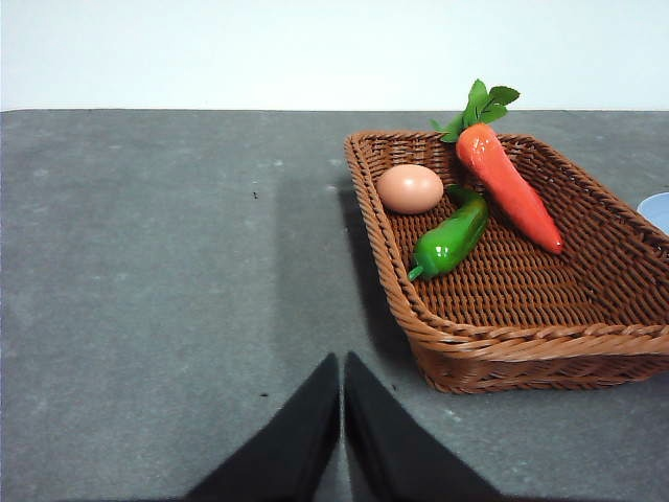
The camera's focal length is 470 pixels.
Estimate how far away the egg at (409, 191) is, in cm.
41.4
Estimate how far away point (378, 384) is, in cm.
10.2
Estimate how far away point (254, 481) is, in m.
0.070
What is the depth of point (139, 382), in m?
0.265
